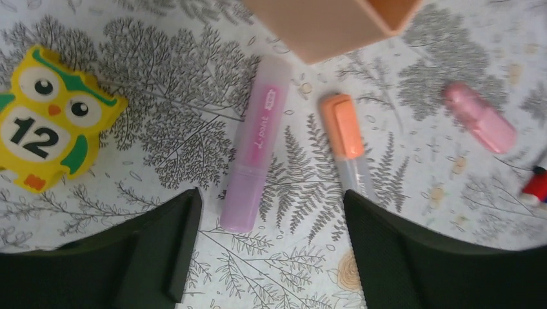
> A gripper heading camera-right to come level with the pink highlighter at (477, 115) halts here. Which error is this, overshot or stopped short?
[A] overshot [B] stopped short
B
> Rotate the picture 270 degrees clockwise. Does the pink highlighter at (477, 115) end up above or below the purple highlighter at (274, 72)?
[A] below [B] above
B
